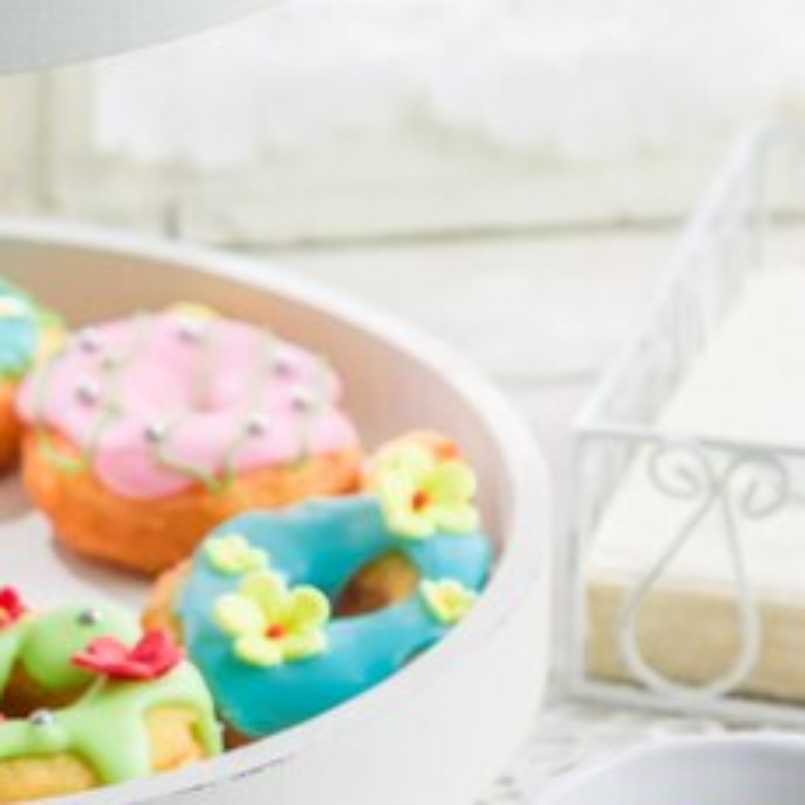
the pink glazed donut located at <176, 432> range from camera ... 1.20m.
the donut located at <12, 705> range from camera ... 1.11m.
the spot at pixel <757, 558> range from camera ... 1.21m.
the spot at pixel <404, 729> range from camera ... 1.07m.
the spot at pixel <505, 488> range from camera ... 1.16m.
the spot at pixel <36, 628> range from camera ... 1.10m.
